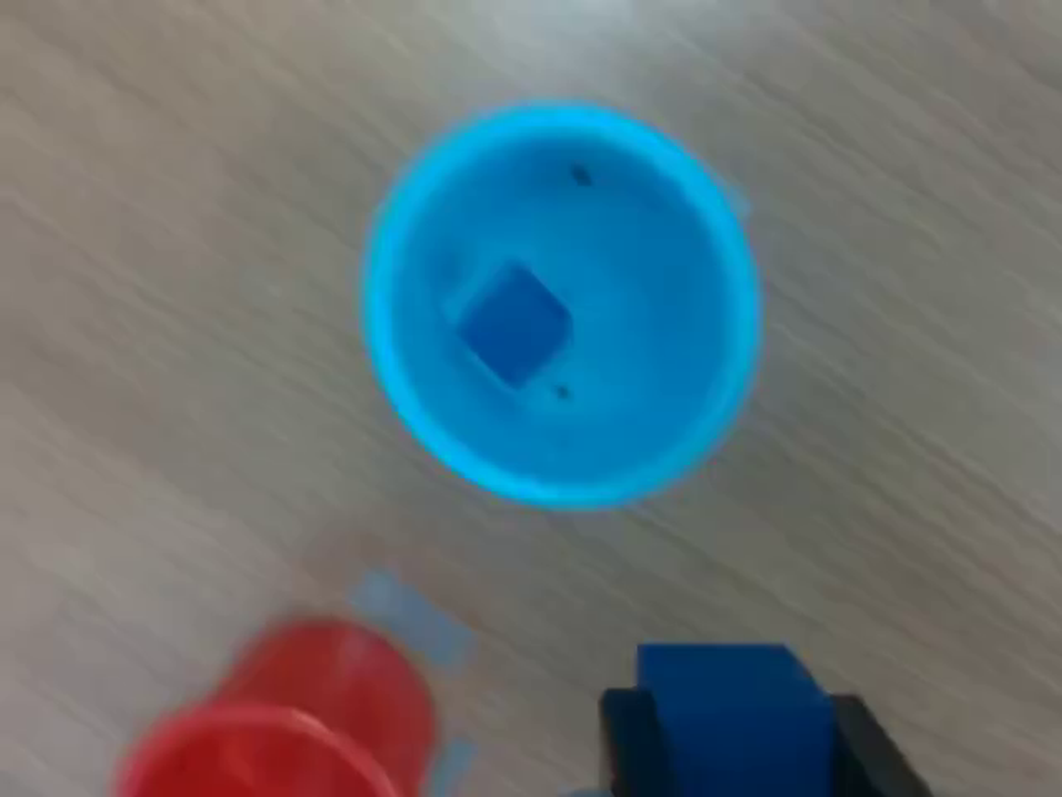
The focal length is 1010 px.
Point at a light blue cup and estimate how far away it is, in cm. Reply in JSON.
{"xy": [561, 298], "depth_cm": 32.4}
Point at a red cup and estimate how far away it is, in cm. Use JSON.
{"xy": [322, 713], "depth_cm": 29.9}
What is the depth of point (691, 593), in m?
0.35
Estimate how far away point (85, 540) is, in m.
0.37
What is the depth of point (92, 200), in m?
0.34
